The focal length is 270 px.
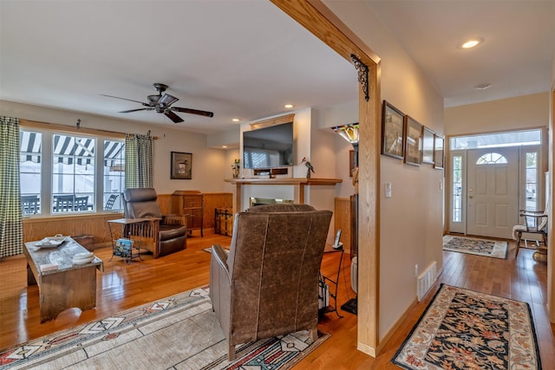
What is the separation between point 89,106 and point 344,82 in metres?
4.03

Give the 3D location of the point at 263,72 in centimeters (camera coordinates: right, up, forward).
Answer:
(-16, 126, 299)

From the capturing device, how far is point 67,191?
15.6ft

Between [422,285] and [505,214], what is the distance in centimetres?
404

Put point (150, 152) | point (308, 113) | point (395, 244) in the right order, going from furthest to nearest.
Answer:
point (150, 152) > point (308, 113) > point (395, 244)

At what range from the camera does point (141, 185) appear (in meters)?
5.47

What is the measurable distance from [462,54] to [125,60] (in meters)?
3.32

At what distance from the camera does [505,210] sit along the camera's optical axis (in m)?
5.34

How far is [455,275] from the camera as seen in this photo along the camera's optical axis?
11.1ft

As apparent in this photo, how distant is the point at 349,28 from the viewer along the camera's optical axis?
160 centimetres

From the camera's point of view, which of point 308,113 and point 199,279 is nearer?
point 199,279

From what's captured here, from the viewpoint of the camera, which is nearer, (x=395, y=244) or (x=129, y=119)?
(x=395, y=244)

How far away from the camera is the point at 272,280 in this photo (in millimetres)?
1778

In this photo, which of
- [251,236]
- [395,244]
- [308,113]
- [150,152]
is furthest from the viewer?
[150,152]

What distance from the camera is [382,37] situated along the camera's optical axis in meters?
2.01

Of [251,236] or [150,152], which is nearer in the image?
[251,236]

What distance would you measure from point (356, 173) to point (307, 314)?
132cm

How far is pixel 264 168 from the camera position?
502 centimetres

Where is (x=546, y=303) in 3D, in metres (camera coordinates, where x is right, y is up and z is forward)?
(2.61, -1.15, 2.59)

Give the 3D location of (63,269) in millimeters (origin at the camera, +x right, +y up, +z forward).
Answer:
(-1837, -723, 2293)

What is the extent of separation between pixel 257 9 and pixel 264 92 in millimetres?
1738

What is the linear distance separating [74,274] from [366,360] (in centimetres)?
250

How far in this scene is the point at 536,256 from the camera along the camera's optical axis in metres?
3.93
